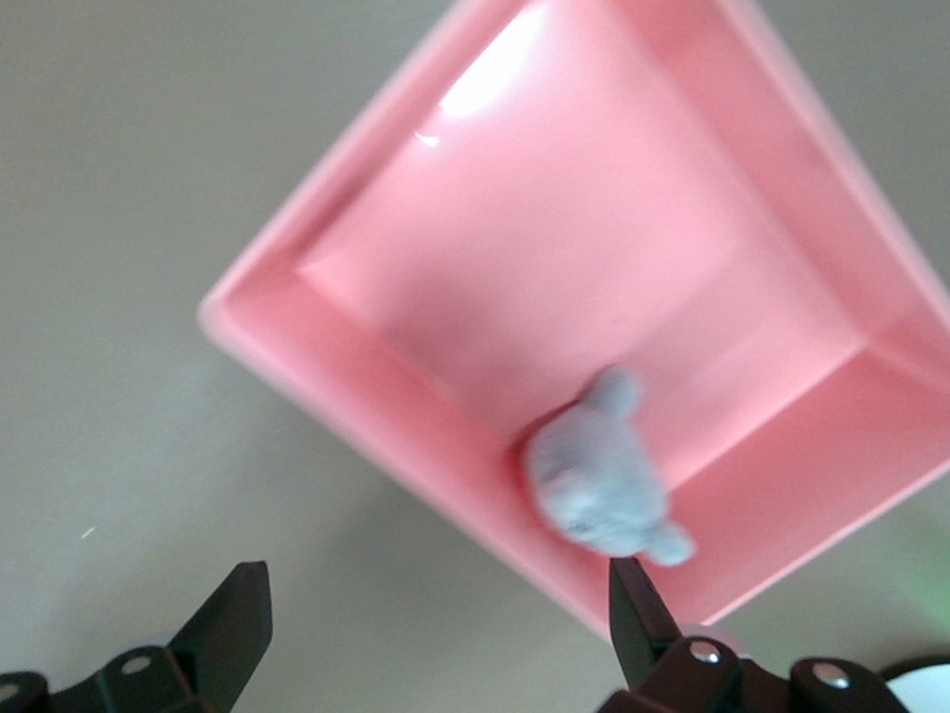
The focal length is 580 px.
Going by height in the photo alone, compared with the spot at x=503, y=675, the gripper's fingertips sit higher.
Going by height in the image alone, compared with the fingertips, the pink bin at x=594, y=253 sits higher.
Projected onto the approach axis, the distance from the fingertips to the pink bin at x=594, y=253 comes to 193 mm.
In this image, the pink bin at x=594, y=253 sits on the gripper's right.
